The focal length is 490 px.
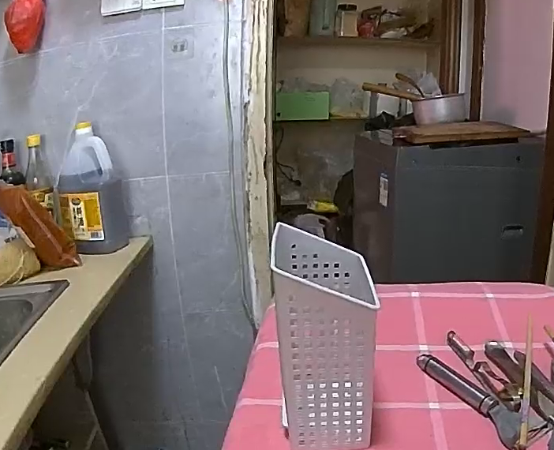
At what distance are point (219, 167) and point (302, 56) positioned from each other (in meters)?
1.402

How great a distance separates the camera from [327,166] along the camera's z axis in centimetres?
218.1

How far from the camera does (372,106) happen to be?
2.129m

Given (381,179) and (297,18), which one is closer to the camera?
(381,179)

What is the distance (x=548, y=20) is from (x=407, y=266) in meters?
0.941

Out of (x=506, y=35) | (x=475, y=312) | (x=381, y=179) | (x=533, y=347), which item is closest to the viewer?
(x=533, y=347)

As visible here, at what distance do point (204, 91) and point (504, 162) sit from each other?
91.2cm

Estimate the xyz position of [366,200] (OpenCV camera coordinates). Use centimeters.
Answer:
(30.3, -8.7, 165.0)

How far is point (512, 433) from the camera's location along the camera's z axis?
0.360 m

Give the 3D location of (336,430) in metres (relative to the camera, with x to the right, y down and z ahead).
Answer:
(0.045, 0.168, 0.372)

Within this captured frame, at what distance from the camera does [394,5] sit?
2.138 metres

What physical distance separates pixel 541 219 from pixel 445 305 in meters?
0.694

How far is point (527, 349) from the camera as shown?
1.501 ft

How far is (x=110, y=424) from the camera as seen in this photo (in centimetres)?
112.8

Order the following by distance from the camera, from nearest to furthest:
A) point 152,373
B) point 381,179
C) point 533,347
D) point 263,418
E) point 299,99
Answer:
point 263,418 → point 533,347 → point 152,373 → point 381,179 → point 299,99

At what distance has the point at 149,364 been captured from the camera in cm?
108.3

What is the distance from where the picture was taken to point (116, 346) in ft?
3.511

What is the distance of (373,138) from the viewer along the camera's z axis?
160.3 centimetres

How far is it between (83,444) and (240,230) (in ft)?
1.870

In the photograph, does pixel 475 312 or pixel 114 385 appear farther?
pixel 114 385

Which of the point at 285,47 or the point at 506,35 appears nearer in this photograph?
the point at 506,35

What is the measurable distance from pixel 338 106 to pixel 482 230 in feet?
3.349

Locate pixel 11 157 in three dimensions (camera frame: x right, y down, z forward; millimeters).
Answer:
(-569, -164, 918)
